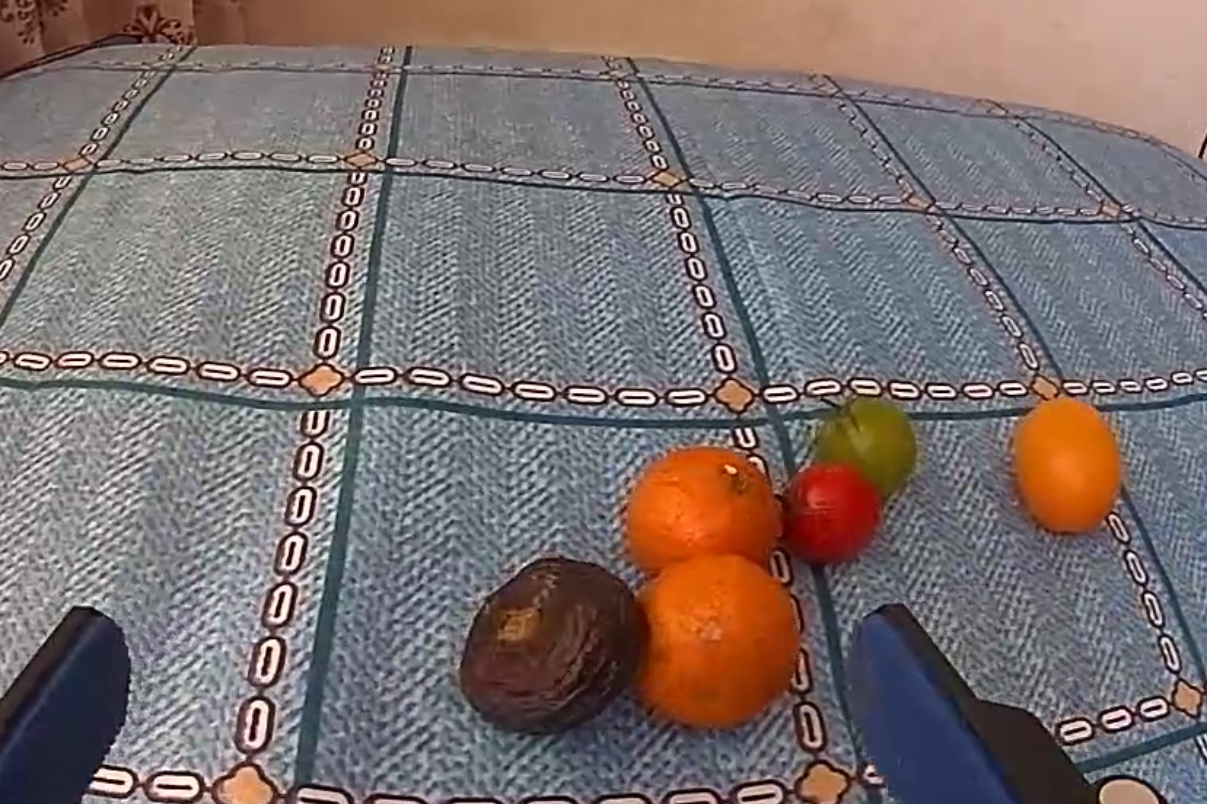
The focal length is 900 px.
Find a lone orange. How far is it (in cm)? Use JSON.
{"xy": [1063, 465], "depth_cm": 22.3}
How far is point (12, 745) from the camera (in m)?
0.077
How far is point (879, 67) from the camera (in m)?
1.096
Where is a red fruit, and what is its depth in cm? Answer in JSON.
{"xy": [830, 513], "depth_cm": 21.8}
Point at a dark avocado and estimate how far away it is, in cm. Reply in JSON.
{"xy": [553, 644], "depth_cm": 17.7}
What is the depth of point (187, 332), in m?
0.274
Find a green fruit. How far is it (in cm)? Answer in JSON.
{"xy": [866, 440], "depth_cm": 23.2}
